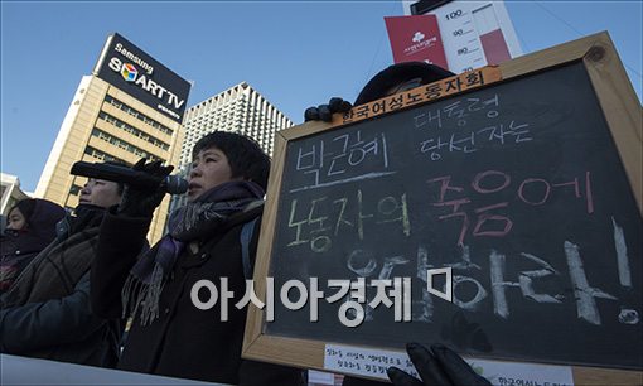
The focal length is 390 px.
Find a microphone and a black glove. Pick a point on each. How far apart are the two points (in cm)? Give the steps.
Microphone: pixel (130, 177), depth ≈ 79.2 cm
Black glove: pixel (141, 194), depth ≈ 83.5 cm
Offset across the image ≈ 3.6 cm
Depth offset = 83.5 - 79.2 = 4.3 cm
Distance = √(offset across the image² + depth offset²) = √(3.6² + 4.3²) = 5.6 cm
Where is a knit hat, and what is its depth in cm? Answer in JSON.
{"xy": [399, 78], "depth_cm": 88.2}
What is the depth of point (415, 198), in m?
0.58
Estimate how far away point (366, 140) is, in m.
0.67
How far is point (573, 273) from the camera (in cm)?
45.6
